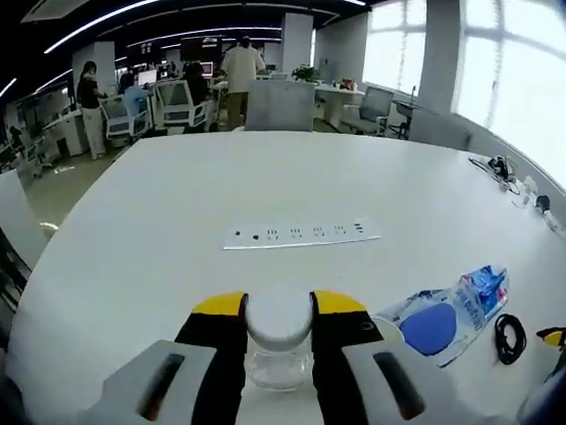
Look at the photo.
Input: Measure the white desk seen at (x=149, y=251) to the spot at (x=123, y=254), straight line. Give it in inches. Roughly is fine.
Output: around 2 inches
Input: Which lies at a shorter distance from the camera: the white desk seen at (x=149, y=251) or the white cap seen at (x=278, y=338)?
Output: the white cap
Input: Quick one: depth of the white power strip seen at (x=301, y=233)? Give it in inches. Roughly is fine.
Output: around 15 inches
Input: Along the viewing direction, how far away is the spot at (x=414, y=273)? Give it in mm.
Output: around 312 millimetres
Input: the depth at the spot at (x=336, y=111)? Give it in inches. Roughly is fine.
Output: around 131 inches
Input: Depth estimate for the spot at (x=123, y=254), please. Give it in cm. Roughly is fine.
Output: around 30 centimetres
